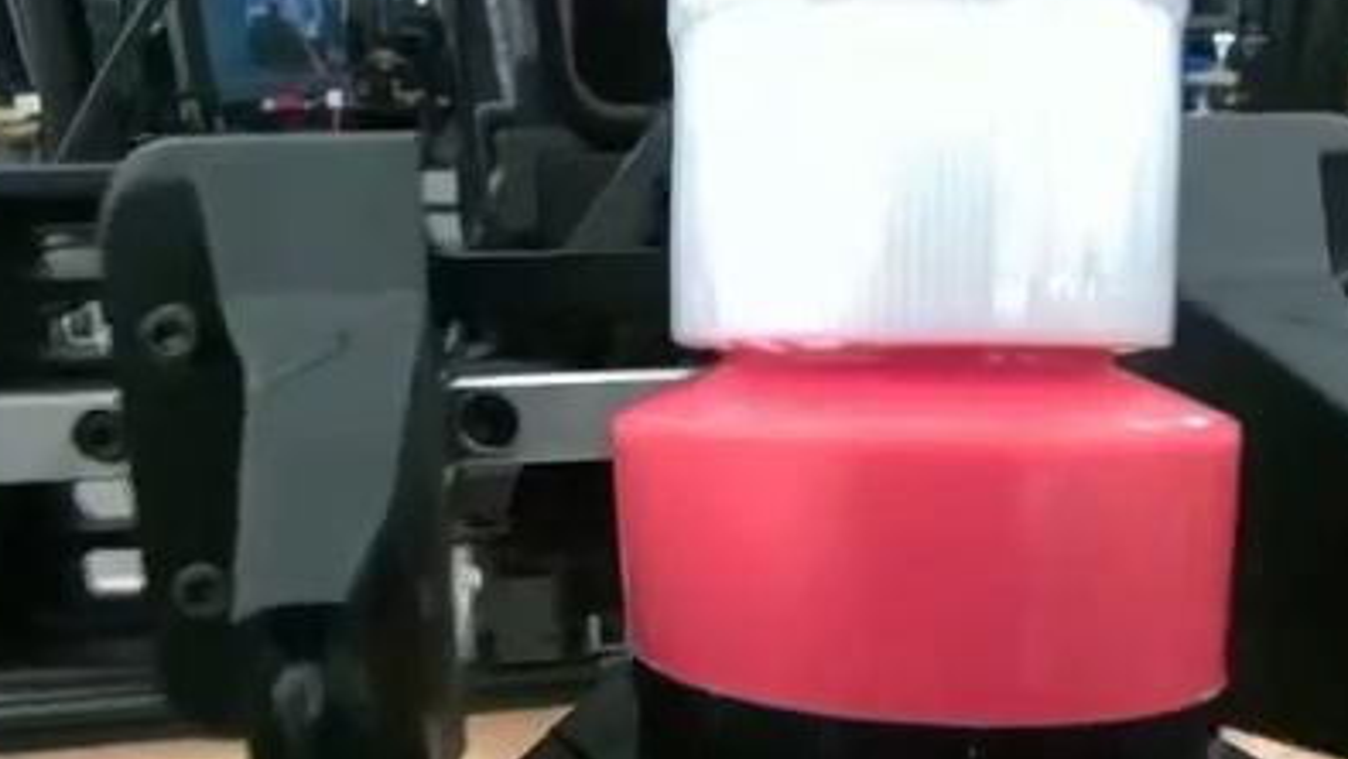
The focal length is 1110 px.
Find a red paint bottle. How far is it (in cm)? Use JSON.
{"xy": [925, 497], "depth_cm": 5.9}
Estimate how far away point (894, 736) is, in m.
0.061
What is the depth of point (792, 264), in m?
0.067
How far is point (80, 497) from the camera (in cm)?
13.6
